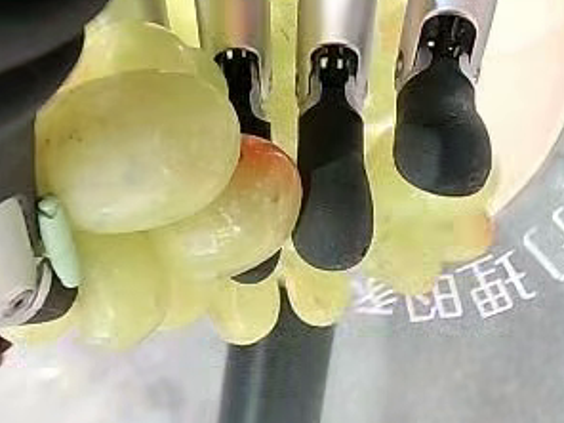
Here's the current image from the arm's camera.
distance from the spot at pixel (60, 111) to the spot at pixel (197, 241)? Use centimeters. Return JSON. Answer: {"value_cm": 3.2}
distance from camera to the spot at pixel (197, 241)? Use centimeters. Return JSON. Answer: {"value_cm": 10.9}
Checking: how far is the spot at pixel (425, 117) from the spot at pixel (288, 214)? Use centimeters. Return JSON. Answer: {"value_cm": 3.3}
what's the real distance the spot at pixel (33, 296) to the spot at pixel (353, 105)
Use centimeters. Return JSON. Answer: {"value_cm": 8.0}
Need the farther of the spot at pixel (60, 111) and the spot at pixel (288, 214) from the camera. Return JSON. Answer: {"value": "spot at pixel (288, 214)"}
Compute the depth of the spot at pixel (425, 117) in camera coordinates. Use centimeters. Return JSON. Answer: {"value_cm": 11.8}
